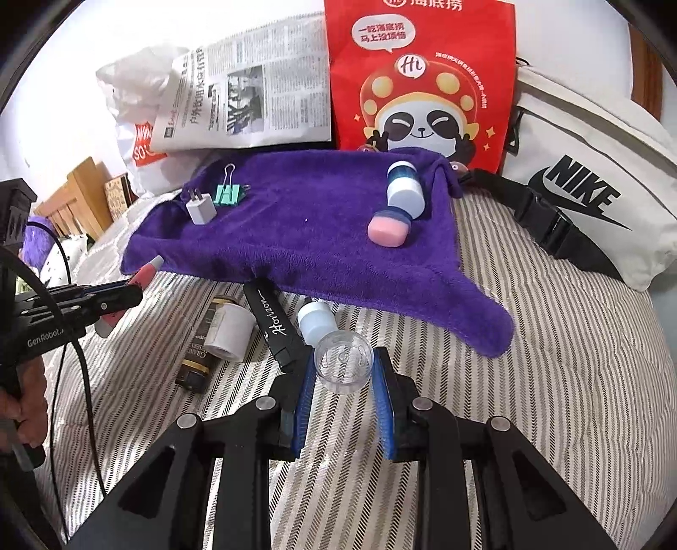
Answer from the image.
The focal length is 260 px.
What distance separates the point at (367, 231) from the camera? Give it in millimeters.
225 millimeters
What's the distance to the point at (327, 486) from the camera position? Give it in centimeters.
10.8 centimeters
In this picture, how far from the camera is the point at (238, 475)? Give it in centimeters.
4.6 centimeters
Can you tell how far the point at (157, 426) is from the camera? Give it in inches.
5.0 inches
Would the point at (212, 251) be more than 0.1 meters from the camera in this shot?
yes
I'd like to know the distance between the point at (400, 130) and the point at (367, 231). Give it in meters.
0.162 meters
